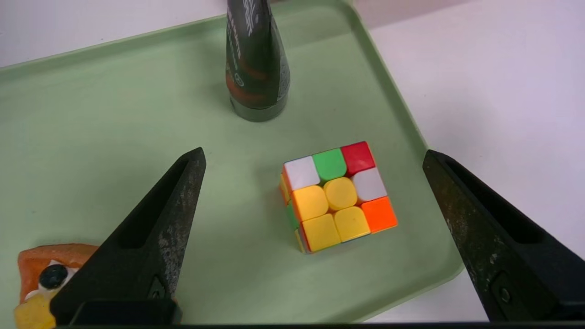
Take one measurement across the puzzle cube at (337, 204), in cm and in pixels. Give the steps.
True size ≈ 5.4 cm
Edge pixels: (321, 152), (349, 240)
Apparent size = √((349 − 321)² + (240 − 152)²) = 92 px
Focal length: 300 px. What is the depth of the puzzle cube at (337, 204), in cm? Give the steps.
Depth = focal length × true size / apparent size = 300 × 5.4 / 92 = 17.6 cm
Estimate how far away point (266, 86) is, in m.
0.181
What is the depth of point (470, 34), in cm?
29.3
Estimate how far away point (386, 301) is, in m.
0.213
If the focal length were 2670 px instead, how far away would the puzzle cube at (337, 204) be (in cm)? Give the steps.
Depth = focal length × true size / apparent size = 2670 × 5.4 / 92 = 156.7 cm
